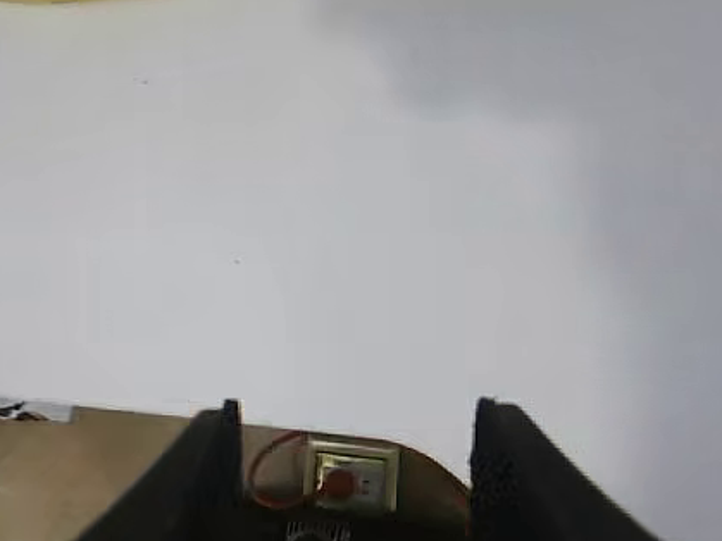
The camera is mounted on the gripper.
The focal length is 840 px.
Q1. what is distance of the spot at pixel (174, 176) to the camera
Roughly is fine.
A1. approx. 34 centimeters

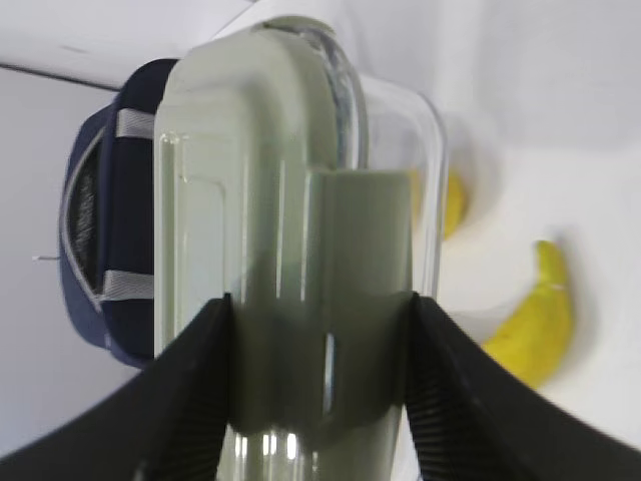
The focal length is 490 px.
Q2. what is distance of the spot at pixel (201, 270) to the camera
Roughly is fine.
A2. approx. 13 centimeters

